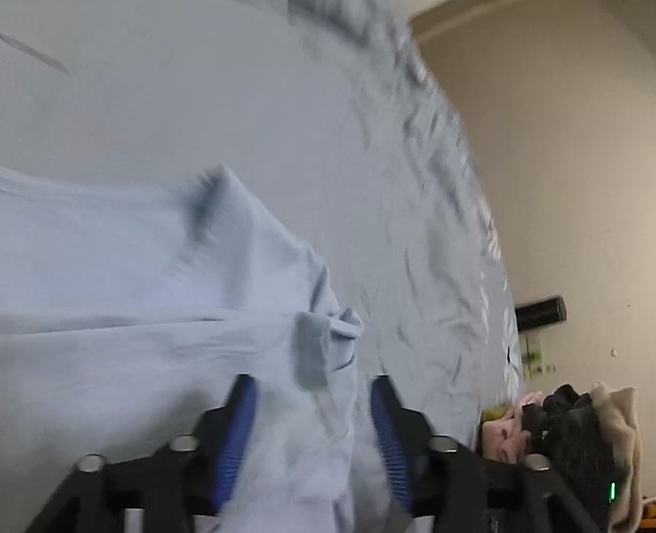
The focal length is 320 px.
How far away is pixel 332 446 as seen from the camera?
181mm

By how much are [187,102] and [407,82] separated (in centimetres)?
53.0

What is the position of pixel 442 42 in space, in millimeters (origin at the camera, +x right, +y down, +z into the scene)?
(1069, -2085, 2316)

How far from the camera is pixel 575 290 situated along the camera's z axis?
144.6 cm

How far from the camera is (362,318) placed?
10.00 inches

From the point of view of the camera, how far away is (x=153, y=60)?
0.174 metres

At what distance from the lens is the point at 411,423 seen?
94mm

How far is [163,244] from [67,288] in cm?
5.4

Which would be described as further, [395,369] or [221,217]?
[395,369]

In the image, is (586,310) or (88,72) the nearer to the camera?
(88,72)

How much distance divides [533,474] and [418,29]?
3438 millimetres

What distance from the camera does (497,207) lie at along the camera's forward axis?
6.132 feet

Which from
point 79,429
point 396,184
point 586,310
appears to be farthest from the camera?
point 586,310

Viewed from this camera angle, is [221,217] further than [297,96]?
No

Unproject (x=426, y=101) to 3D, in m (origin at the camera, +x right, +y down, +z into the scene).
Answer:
(0.201, -0.338, 0.578)

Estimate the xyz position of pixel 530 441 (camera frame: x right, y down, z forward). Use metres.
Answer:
(0.276, 0.224, 0.324)

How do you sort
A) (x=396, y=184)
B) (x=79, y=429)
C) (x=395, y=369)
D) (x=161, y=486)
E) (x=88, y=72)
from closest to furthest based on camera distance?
1. (x=161, y=486)
2. (x=79, y=429)
3. (x=88, y=72)
4. (x=395, y=369)
5. (x=396, y=184)

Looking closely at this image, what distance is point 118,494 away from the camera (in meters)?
0.054

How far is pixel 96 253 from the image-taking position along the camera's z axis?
12.0 cm

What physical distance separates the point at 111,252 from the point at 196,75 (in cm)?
15.8

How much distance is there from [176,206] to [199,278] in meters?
0.043

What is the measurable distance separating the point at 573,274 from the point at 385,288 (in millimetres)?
1800

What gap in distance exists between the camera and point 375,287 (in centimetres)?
28.1
